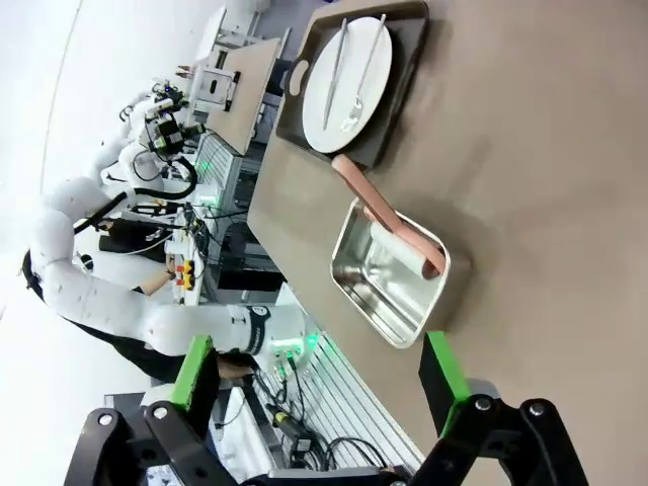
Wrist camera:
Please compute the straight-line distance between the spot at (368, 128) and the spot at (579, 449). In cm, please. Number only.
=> 50.4
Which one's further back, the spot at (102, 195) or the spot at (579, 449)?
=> spot at (102, 195)
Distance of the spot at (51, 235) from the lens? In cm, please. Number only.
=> 59.9
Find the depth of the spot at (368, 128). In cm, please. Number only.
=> 54.6
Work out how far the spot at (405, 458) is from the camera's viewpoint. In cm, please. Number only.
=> 58.4
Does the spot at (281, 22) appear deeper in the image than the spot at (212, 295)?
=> Yes
